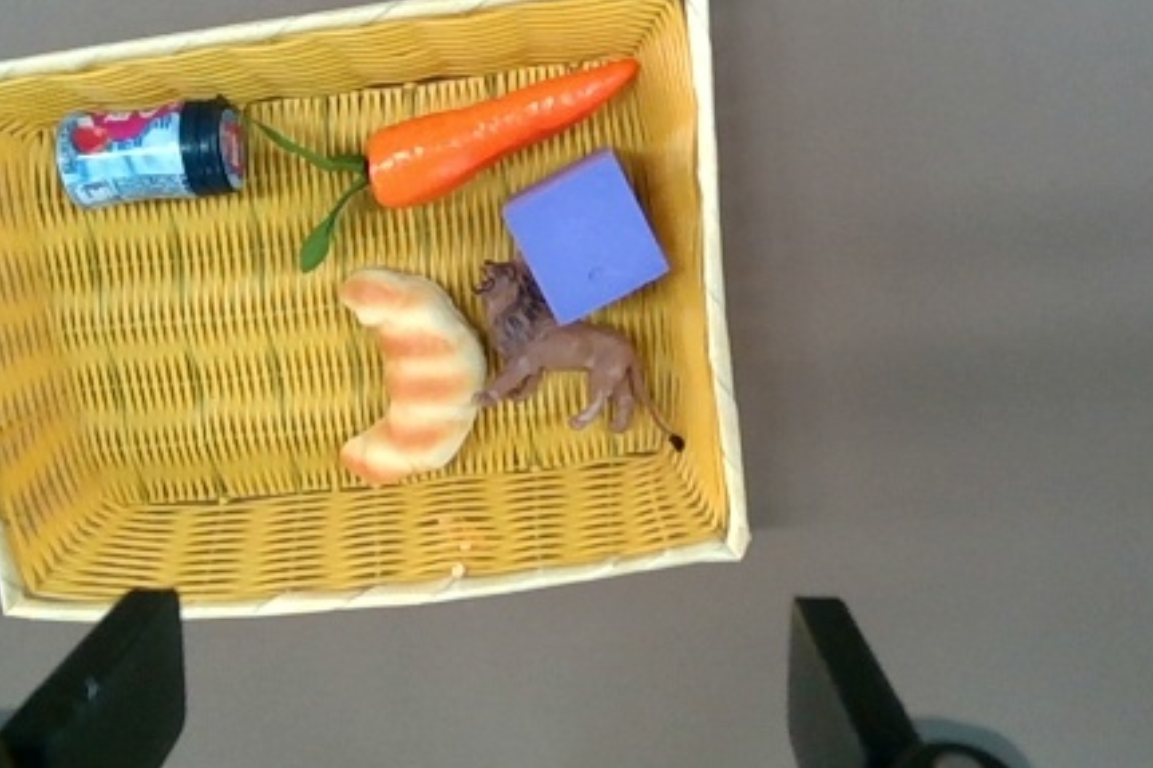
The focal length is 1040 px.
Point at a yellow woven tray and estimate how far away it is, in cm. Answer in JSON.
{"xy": [159, 386], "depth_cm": 56.6}
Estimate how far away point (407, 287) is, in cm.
52.6
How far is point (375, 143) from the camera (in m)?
0.51
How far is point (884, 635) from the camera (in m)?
0.59
